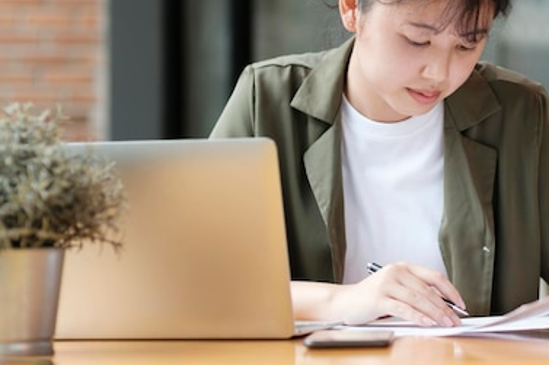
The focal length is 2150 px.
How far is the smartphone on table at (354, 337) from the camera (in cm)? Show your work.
Endpoints: (304, 338), (394, 338)
True size ≈ 9.3 cm
Apparent size = 394 − 304 = 90 px
Distance = focal length × true size / apparent size = 2150 × 9.3 / 90 = 222.2 cm
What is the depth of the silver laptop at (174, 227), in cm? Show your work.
Endpoints: (62, 268), (289, 266)
True size ≈ 24.4 cm
Apparent size = √((289 − 62)² + (268 − 266)²) = 227 px
Distance = focal length × true size / apparent size = 2150 × 24.4 / 227 = 231.1 cm
